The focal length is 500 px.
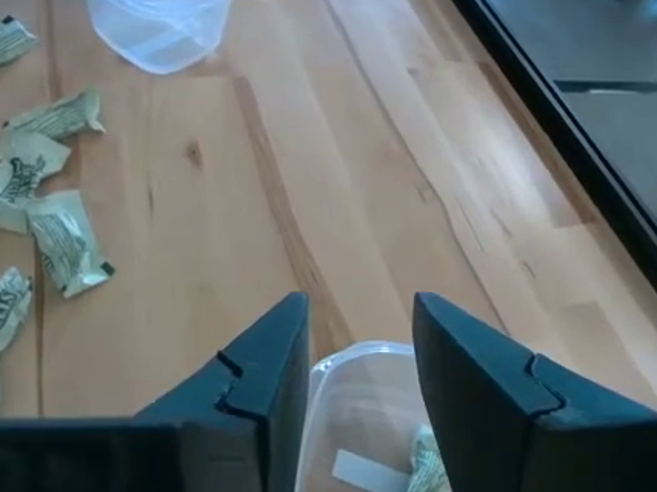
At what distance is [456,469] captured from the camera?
0.085m

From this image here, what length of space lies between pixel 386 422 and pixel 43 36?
308 mm

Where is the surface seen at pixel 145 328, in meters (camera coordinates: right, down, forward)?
(-0.083, 0.037, 0.228)

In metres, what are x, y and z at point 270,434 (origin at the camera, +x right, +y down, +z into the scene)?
(-0.007, 0.023, 0.061)

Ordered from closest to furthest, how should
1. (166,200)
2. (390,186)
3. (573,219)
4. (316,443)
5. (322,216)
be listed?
(316,443) → (166,200) → (322,216) → (390,186) → (573,219)

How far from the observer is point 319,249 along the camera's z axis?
10.90 inches

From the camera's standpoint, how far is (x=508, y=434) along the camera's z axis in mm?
67

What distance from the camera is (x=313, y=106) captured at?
340 mm

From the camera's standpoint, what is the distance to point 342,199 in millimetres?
302

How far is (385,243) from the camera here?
292 millimetres

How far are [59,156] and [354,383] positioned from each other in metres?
0.192

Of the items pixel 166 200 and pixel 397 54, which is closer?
pixel 166 200

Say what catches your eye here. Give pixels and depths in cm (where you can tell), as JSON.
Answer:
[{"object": "packet", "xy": [417, 465], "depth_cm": 22.2}, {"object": "clear tub", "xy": [365, 420]}]

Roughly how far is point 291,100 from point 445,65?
0.152 meters

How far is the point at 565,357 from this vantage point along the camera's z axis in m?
0.281

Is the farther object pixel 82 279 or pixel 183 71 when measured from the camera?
pixel 183 71

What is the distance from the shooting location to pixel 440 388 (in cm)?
9.0

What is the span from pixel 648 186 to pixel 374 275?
1974 millimetres
